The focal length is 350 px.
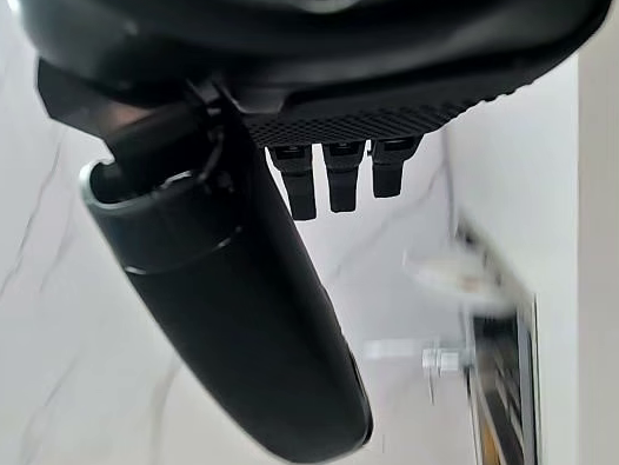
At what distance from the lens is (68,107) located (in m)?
0.063

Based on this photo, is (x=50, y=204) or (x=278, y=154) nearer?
(x=278, y=154)

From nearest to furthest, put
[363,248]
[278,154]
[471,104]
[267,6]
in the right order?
[267,6] → [471,104] → [278,154] → [363,248]

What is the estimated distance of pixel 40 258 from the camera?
2.735 feet

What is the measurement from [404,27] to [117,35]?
1.67 inches

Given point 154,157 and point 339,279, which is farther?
point 339,279

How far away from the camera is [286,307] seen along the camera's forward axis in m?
0.074

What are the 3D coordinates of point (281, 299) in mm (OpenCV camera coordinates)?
(-6, 14, 74)

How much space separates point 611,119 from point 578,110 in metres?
0.018

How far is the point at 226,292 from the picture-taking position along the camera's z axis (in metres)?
0.067

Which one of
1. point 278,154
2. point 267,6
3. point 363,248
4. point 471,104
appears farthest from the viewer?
point 363,248

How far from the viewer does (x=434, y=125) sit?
0.275 feet

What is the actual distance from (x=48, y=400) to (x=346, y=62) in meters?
1.188

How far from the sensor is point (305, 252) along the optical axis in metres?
0.084

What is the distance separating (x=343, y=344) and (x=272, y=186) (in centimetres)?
4.7

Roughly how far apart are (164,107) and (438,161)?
0.728m

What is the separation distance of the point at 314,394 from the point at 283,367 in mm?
12

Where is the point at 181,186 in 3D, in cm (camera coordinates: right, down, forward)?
(-2.2, -0.8, 6.1)

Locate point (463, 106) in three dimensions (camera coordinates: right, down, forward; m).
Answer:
(0.032, -0.027, 0.077)

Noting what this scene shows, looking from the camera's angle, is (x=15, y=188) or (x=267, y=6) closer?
(x=267, y=6)

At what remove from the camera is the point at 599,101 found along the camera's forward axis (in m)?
0.214

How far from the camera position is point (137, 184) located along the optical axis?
6.3 centimetres

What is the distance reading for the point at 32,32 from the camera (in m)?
0.058
